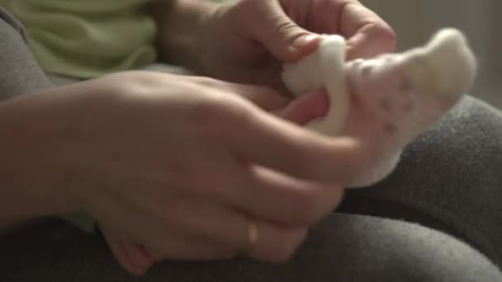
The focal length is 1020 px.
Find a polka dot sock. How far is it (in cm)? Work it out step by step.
Position in the image: (383, 95)
Endpoints: (291, 110), (475, 72)
Span in pixels = sqrt((475 - 291)^2 + (110 - 72)^2) = 188 px
Physical span ≈ 9.0 cm
Depth = focal length * physical span / span in pixels = 1020 * 9.0 / 188 = 48.8 cm
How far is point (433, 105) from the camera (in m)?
0.468
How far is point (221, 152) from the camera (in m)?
0.448
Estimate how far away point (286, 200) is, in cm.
44.5
